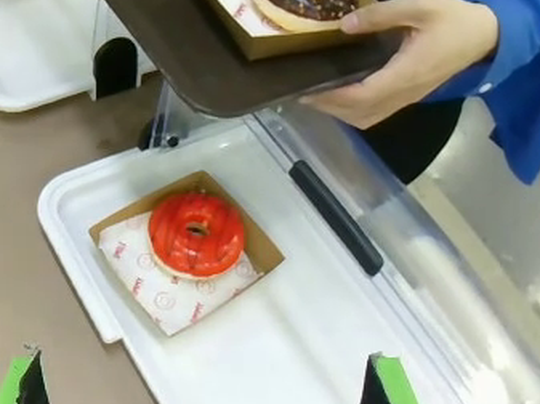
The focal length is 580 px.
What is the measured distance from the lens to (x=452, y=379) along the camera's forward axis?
0.554 meters

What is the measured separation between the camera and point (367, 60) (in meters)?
0.449

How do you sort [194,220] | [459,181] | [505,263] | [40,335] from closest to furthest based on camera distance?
1. [40,335]
2. [194,220]
3. [505,263]
4. [459,181]

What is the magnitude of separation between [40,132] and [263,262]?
0.285 meters

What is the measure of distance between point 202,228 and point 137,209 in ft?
0.220

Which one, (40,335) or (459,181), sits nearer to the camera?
(40,335)

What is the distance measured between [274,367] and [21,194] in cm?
30.4

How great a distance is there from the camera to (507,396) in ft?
1.797

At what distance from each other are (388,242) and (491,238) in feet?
5.065

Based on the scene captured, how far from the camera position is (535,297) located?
1.899 metres

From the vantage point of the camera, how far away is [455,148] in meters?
2.210

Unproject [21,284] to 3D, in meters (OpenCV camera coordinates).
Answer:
(-0.228, 0.077, 0.498)

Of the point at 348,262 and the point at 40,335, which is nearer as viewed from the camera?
the point at 40,335

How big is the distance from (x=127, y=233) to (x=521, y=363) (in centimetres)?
43.5

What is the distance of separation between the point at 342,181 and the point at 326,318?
0.527ft

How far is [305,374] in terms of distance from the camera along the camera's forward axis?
0.518 m

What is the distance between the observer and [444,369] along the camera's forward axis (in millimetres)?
559

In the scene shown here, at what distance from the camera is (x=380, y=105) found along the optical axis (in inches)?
16.79

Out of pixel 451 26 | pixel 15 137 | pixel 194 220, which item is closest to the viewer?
pixel 451 26

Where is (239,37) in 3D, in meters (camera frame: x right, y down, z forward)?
(-0.020, -0.120, 0.412)

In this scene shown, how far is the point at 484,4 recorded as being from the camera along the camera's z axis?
0.453 meters

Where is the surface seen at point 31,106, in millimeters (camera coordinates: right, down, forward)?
(-258, -106, 591)

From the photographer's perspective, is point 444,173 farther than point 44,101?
Yes
